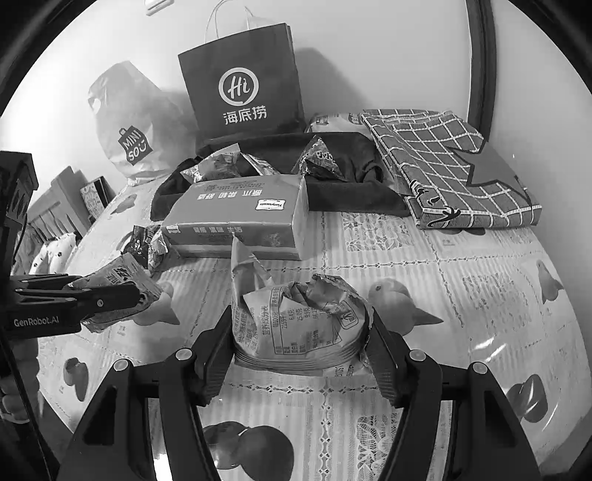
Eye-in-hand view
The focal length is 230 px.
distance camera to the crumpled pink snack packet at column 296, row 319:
8 cm
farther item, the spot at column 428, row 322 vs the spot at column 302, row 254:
the spot at column 302, row 254
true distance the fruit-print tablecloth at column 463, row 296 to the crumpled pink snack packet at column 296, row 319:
19 cm
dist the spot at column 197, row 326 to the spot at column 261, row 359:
14 cm
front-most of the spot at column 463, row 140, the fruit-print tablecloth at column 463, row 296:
the fruit-print tablecloth at column 463, row 296
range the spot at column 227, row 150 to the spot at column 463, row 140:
45 cm
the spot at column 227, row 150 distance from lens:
33 cm
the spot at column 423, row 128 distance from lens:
37 cm
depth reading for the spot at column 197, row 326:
19 cm
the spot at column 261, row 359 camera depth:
8 cm
